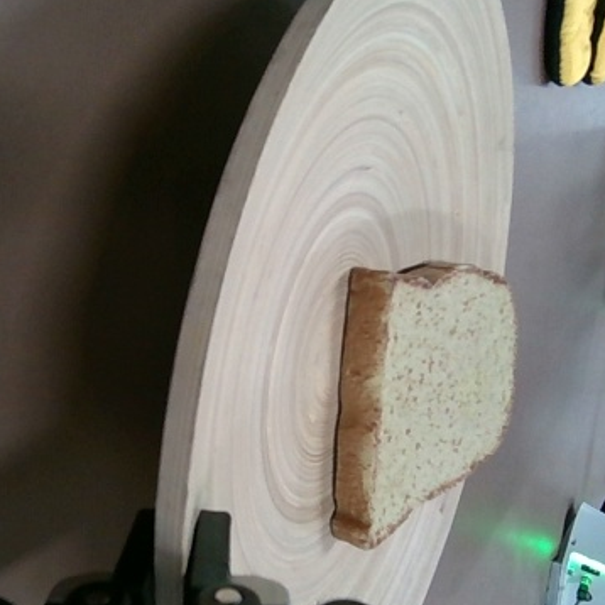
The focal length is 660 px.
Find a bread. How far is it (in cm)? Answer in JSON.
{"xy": [426, 377], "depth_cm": 28.5}
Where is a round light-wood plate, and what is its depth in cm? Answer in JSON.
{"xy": [370, 159], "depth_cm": 23.9}
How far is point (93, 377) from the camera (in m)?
0.186
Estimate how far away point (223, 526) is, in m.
0.150
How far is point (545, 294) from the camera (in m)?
0.646
